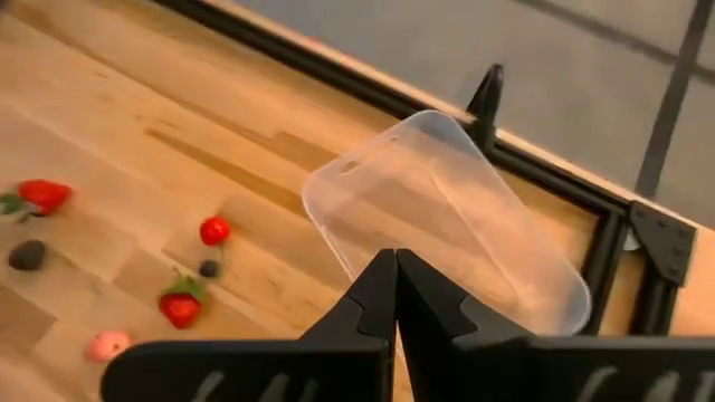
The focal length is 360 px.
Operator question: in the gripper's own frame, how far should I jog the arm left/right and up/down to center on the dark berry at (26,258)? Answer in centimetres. Left 30.2cm, down 9.8cm.
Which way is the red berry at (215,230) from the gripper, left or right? Left.
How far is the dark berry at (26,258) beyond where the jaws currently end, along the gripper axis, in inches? 7.0in.
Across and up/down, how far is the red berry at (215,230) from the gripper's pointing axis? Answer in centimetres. Left 14.8cm, down 8.6cm.
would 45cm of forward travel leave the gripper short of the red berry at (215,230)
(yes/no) No.
